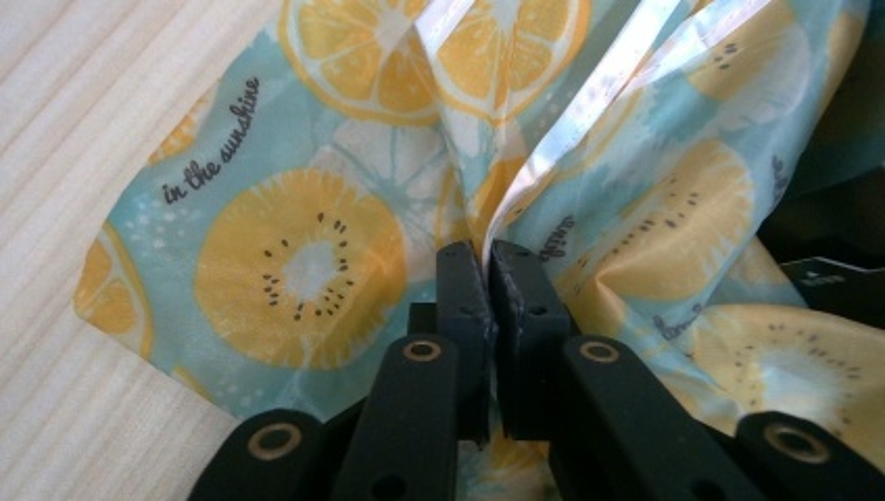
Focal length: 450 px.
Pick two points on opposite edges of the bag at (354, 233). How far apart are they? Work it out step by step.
Physical span ≈ 15.4 cm
Endpoints: (99, 233), (754, 233)
Apparent span = 754 - 99 = 655 px
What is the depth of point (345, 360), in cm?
9.4
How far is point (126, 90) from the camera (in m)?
0.122
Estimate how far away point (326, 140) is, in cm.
9.8
